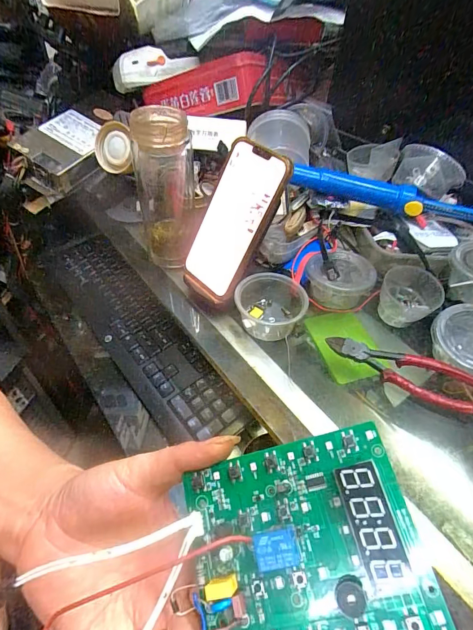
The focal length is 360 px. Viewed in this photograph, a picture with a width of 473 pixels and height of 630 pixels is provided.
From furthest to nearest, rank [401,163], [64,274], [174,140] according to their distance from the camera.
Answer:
[64,274]
[401,163]
[174,140]

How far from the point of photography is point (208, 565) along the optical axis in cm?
18.6

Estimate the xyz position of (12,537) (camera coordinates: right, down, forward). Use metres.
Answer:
(-0.144, 0.144, 0.230)

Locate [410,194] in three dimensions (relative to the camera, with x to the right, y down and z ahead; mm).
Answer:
(205, -142, 421)

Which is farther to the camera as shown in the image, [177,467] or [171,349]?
[171,349]

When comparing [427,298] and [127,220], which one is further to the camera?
[127,220]

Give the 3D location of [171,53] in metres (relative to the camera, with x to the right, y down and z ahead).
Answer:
(-0.093, -0.374, 0.512)

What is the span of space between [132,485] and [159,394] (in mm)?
259

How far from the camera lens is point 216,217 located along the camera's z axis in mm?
397

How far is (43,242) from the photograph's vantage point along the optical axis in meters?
0.614

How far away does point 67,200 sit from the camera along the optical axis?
0.549 metres

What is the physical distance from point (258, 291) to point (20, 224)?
0.426 m

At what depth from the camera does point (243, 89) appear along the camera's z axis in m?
0.496

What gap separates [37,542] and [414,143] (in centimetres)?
51.5

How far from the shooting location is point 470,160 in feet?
1.338

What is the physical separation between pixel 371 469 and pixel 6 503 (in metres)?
0.237

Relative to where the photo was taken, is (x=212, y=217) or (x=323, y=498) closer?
(x=323, y=498)

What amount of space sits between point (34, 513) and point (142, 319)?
0.325 metres

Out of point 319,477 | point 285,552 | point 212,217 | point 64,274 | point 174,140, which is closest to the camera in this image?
point 285,552

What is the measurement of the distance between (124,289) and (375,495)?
491 mm

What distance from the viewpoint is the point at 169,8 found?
483 mm

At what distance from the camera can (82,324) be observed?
0.547 metres

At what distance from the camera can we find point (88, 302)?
56.8 centimetres
